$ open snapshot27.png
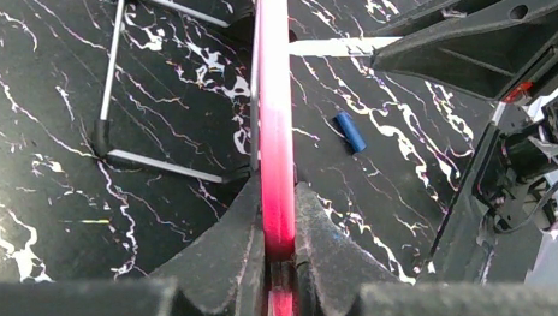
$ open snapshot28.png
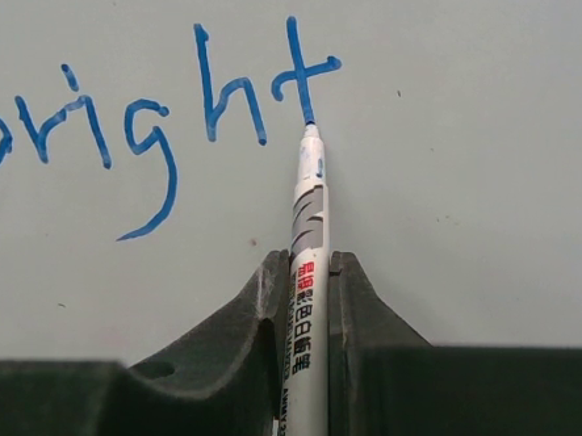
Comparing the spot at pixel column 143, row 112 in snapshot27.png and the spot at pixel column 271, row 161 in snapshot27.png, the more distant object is the spot at pixel column 143, row 112 in snapshot27.png.
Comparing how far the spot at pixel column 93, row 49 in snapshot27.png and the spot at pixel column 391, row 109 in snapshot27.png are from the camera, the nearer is the spot at pixel column 93, row 49 in snapshot27.png.
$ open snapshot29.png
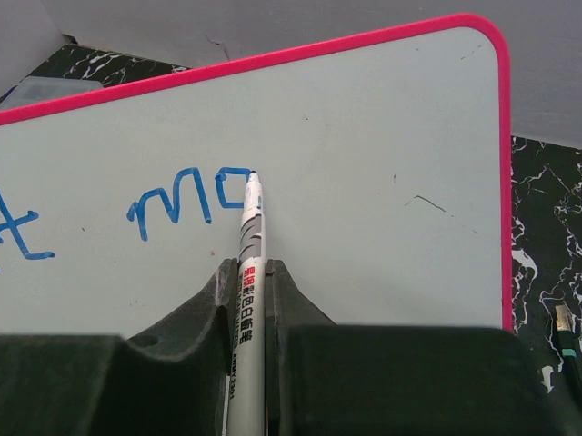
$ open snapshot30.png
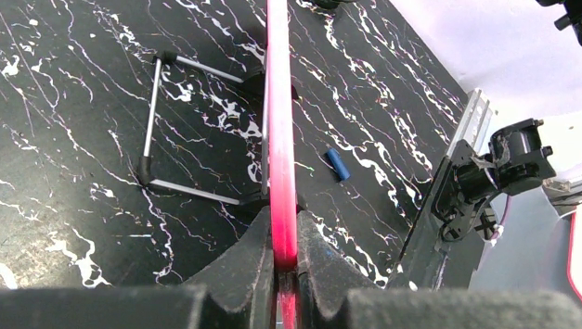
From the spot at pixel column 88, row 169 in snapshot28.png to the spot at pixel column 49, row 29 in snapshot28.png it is 47 mm.
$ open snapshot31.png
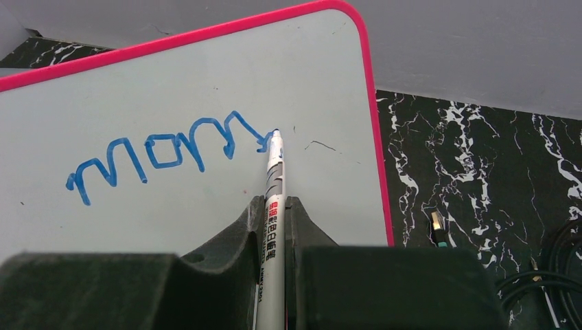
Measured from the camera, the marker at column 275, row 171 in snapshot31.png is 159 mm away.
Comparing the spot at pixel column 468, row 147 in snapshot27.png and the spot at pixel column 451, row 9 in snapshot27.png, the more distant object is the spot at pixel column 468, row 147 in snapshot27.png.
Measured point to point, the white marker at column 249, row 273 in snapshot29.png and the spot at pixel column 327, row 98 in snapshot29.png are 90 mm apart.
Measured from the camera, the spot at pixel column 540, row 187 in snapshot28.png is 179 mm away.
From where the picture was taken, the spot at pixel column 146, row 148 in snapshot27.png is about 387 mm away.
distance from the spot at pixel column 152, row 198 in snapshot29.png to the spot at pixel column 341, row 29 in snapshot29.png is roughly 414 mm
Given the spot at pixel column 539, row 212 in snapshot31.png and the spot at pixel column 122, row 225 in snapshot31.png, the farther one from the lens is the spot at pixel column 539, row 212 in snapshot31.png.
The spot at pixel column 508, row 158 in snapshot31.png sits 423 mm from the camera.
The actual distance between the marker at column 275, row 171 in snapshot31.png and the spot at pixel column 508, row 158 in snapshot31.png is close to 416 mm.
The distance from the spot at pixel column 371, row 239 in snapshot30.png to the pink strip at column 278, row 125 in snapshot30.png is 420 mm.
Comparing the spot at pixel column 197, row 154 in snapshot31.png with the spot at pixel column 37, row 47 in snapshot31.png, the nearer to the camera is the spot at pixel column 197, row 154 in snapshot31.png.
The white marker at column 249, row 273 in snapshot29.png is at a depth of 135 mm.
